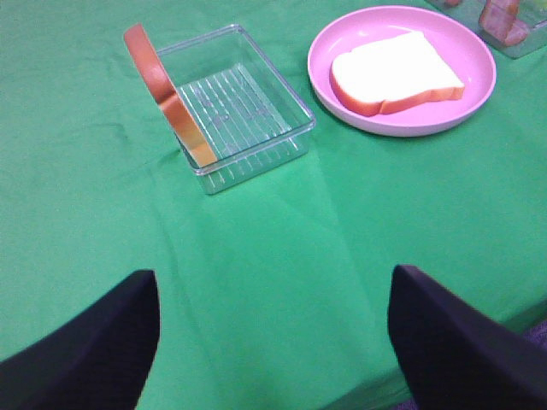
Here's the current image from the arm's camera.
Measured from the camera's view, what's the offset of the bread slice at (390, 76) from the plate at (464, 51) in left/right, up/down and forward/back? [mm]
97 mm to the left, 37 mm down and 30 mm back
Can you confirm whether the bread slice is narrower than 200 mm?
yes
